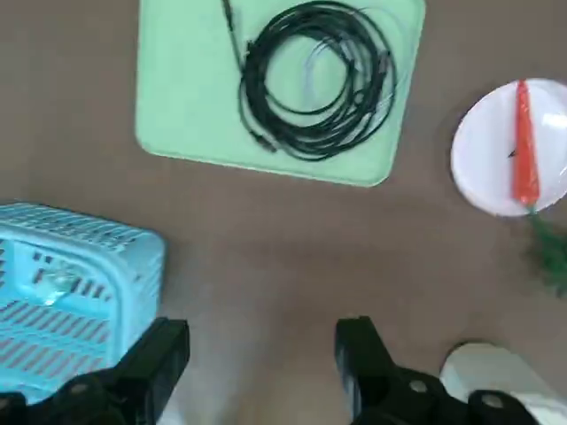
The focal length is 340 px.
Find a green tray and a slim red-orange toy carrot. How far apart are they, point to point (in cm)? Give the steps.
Green tray: pixel (188, 119), depth ~ 50.4 cm
Slim red-orange toy carrot: pixel (526, 181), depth ~ 46.8 cm
Difference across the image ~ 48.5 cm
Depth difference = 50.4 - 46.8 = 3.6 cm
Straight-line distance = sqrt(difference across the image**2 + depth difference**2) = sqrt(48.5**2 + 3.6**2) = 48.6 cm
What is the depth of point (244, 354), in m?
0.597
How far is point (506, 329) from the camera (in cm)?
55.1
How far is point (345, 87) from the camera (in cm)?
47.0
